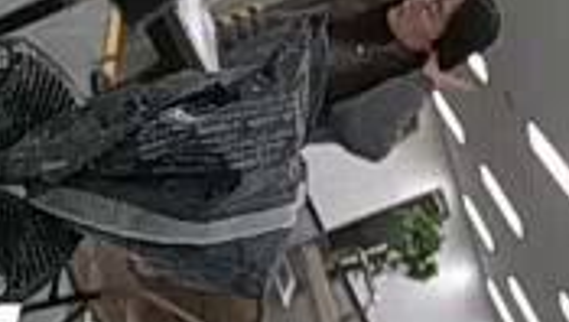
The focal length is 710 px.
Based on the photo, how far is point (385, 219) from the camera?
8.608 meters

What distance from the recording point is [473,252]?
8328 mm

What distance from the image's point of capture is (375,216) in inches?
341.46

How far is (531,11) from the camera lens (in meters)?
4.788

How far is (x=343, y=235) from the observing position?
8598 millimetres

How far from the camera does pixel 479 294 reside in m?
8.091

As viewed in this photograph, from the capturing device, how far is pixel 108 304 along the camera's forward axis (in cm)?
179.5

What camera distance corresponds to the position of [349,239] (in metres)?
8.556
